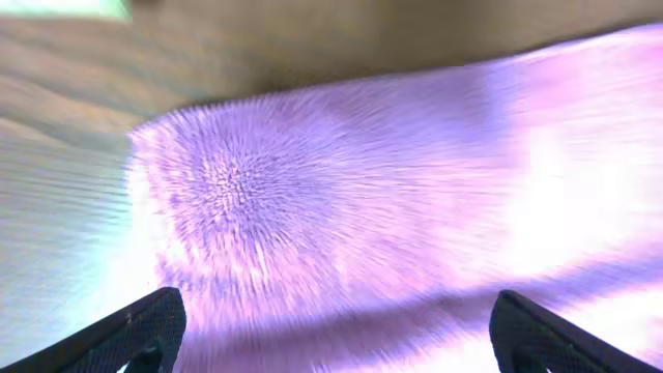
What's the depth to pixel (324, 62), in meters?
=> 0.157 m
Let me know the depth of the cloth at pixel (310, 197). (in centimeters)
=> 16.7 cm
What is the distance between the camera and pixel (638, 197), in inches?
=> 7.9 in
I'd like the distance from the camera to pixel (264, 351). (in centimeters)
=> 17.6 cm
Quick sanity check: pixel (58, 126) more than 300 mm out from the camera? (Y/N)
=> N
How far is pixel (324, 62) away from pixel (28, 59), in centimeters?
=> 12.3 cm
